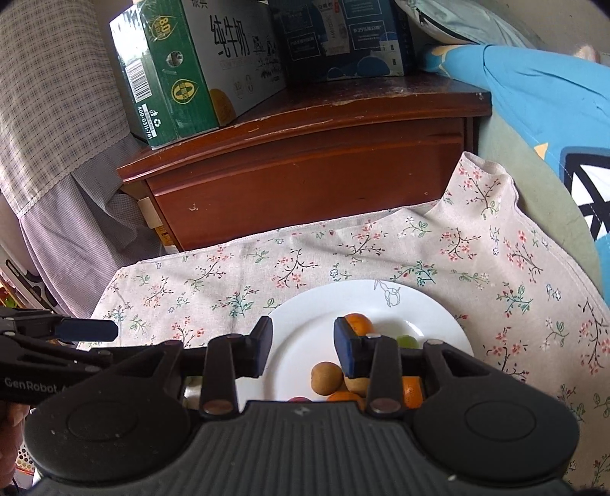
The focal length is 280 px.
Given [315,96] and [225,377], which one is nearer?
[225,377]

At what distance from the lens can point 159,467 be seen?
0.035 metres

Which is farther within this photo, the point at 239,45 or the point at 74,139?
the point at 74,139

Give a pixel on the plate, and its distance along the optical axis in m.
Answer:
(297, 317), 0.271 m

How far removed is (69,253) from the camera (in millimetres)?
488

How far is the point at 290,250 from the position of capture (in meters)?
0.350

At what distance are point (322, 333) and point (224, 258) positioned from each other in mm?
188

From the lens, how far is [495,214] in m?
0.260

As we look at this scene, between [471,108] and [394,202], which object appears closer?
[471,108]

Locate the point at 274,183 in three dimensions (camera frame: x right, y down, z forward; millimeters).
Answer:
(-34, -92, 348)

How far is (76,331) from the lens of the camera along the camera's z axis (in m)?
0.165

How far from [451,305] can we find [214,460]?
257 mm

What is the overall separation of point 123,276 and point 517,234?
0.538 meters

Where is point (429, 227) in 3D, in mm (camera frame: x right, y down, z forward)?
(155, -35, 319)

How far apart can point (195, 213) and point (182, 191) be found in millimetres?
38

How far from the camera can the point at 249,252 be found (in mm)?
371

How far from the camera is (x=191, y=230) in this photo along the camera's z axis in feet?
1.338

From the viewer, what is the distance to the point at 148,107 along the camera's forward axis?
0.907ft
